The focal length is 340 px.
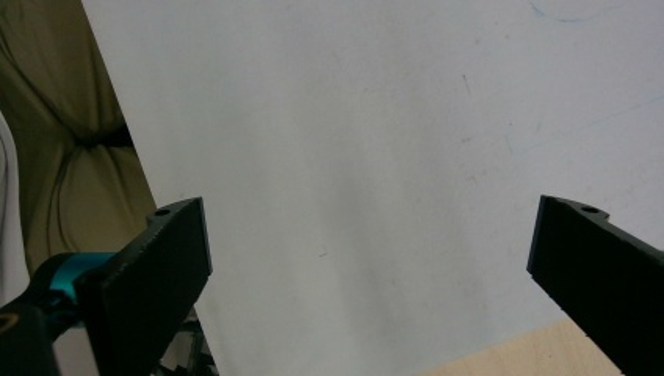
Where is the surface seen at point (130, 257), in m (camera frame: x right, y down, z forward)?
(-0.039, 0.014, 0.065)

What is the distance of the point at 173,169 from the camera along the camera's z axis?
0.245m

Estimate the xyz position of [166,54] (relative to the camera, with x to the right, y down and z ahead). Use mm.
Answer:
(-119, -96, 244)

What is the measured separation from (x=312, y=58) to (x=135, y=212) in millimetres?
250

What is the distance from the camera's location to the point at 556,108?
244 millimetres

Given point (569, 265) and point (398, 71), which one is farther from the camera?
point (398, 71)

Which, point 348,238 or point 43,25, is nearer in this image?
point 348,238

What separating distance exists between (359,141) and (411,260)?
0.307 feet

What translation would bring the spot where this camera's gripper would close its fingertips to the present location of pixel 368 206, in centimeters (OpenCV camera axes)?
(1.8, 0.7, 13.3)

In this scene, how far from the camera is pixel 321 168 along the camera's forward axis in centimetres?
24.5

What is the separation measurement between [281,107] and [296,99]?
1.3cm

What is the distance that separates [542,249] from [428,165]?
6.07 inches

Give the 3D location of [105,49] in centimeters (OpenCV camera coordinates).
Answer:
(-16.3, -10.0, 24.4)

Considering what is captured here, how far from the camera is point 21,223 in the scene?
1.088ft

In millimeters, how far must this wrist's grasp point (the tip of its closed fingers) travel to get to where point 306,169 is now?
136

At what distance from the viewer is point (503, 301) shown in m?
0.248

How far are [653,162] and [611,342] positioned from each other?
24.9cm

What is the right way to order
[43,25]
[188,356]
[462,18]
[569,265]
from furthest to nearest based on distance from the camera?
[188,356], [43,25], [462,18], [569,265]

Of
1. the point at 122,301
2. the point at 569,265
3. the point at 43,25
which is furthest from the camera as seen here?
the point at 43,25

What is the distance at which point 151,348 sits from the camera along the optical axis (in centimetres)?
7.0

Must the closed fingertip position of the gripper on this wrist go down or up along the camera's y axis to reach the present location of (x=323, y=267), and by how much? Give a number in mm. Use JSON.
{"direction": "down", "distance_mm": 51}

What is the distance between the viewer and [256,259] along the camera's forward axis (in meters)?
0.246

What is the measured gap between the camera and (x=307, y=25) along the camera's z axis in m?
0.243

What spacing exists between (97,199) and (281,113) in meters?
0.245

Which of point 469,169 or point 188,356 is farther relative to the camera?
point 188,356

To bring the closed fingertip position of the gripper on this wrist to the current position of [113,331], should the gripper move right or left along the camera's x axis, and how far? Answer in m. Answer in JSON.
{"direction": "left", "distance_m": 0.047}

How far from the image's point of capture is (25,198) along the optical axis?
34.0 centimetres
